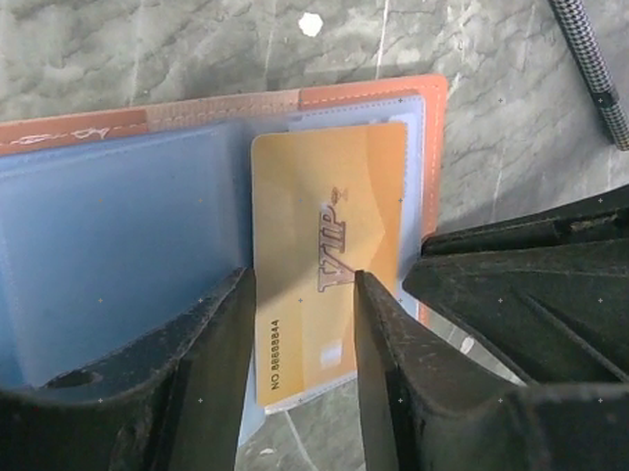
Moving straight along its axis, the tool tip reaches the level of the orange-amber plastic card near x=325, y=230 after 21 millimetres.
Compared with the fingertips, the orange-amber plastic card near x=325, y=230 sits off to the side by 2 millimetres left.
